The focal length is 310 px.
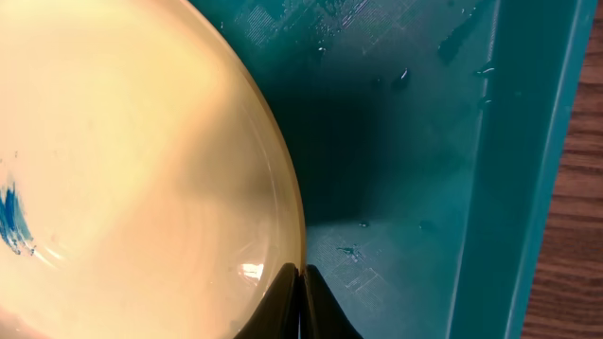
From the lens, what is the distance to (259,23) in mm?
100

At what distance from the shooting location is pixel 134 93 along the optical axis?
10.4cm

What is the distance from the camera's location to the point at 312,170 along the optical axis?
0.110 metres

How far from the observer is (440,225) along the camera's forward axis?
0.110m

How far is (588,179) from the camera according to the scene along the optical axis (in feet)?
0.333

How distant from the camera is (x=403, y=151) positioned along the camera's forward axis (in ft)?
0.343

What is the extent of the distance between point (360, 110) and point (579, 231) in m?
0.087

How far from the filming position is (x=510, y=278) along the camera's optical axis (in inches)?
3.96

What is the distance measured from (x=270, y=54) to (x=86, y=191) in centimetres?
8.9

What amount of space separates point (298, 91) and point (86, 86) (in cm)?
7.4

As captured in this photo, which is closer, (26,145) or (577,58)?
(577,58)

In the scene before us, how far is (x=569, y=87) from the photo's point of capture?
0.085m

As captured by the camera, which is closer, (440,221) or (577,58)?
(577,58)

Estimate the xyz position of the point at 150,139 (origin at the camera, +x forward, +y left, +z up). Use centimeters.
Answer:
(10.8, 5.4, 1.1)

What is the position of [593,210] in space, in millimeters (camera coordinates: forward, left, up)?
(104, -98, -14)

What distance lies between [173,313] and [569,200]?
156 mm

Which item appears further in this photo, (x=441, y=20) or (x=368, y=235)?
(x=368, y=235)

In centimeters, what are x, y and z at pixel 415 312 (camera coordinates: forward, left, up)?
(12.0, -4.5, -5.6)

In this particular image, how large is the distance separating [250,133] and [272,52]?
2.8cm

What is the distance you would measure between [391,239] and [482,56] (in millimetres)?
67

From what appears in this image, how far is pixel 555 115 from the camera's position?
0.085 meters
